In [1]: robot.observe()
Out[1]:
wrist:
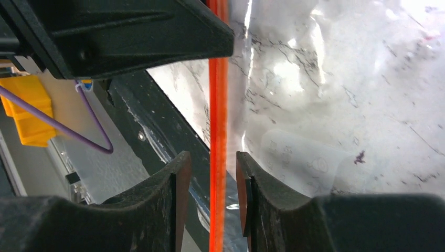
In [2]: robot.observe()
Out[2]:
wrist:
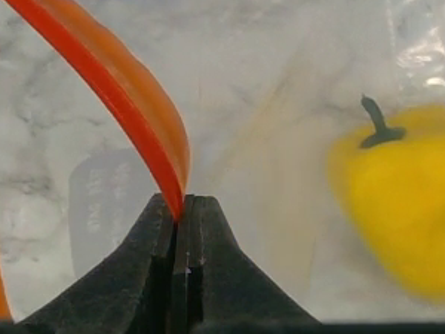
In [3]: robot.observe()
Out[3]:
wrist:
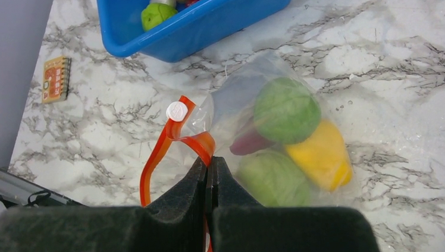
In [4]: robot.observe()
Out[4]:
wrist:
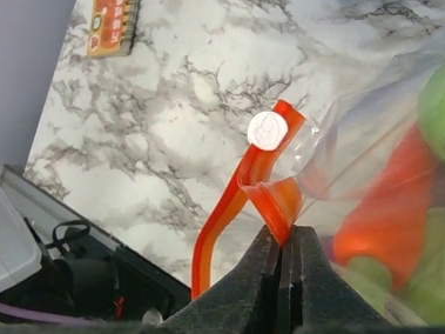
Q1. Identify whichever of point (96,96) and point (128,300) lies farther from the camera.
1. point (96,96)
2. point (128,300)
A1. 1. point (96,96)

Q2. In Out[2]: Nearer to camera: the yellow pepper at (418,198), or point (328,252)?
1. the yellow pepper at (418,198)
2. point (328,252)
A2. 1. the yellow pepper at (418,198)

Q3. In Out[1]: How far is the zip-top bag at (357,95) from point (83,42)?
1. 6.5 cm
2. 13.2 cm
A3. 2. 13.2 cm

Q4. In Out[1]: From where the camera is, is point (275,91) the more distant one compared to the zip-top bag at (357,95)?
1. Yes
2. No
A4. 1. Yes

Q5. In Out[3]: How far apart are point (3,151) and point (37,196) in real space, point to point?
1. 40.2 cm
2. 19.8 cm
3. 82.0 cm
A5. 2. 19.8 cm

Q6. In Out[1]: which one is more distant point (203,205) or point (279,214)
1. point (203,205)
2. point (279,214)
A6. 1. point (203,205)

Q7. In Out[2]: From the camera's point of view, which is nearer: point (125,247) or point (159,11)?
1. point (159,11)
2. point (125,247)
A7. 2. point (125,247)

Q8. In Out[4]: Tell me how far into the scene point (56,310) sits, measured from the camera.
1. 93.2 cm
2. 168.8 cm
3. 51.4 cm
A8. 3. 51.4 cm

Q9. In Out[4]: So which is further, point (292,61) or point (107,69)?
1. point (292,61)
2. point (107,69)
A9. 2. point (107,69)

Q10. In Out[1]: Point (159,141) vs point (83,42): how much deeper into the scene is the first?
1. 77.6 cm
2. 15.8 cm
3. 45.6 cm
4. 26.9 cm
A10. 2. 15.8 cm

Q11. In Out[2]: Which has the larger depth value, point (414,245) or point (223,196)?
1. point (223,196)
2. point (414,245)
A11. 1. point (223,196)

